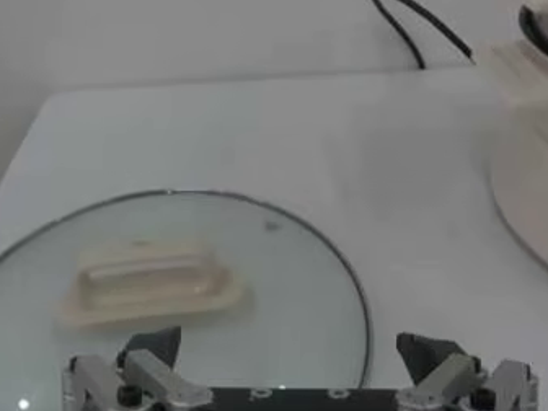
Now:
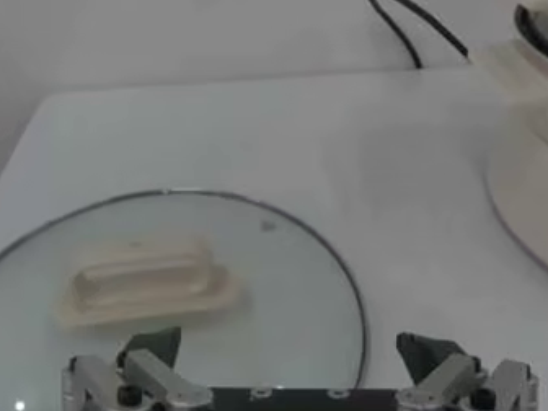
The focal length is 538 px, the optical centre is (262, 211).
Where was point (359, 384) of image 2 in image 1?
[362, 384]
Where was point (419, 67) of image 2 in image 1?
[423, 68]
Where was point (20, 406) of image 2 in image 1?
[23, 405]
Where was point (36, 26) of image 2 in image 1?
[40, 27]
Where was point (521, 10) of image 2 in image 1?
[525, 12]
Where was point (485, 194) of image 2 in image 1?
[488, 196]
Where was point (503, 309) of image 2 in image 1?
[506, 310]
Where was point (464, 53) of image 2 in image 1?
[467, 53]
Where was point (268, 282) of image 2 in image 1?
[271, 283]
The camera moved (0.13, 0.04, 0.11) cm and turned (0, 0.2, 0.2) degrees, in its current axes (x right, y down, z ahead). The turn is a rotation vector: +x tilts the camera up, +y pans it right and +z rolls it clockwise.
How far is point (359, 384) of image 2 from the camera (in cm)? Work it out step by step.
In image 1: (362, 384)
Lens distortion: small
Without the rotation = (362, 384) rotated by (0, -0.2, -0.2) degrees = (361, 384)
Shift in x = 361 - 359 = 2 px, too small to triangulate
Estimated depth ≈ 32.5 cm
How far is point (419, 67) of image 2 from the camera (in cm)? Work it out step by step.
In image 1: (423, 68)
Lens distortion: small
Without the rotation = (423, 68) rotated by (0, -0.2, -0.2) degrees = (420, 68)
Shift in x = 420 - 419 = 1 px, too small to triangulate
Estimated depth ≈ 66.9 cm
